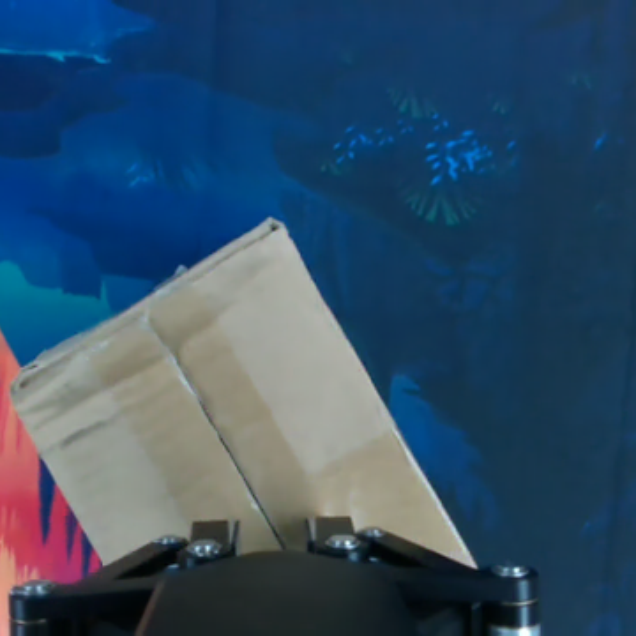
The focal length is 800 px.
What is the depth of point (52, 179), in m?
0.409
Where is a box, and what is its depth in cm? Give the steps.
Location: (204, 412)
Opposite edges: (96, 546), (373, 389)
Size in the image = √((373 − 96)² + (546 − 389)²) = 318 px
Real size ≈ 9.5 cm
Distance = focal length × real size ÷ size in the image = 800 × 9.5 ÷ 318 = 23.9 cm
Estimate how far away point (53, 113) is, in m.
0.408
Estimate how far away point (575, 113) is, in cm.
40.2
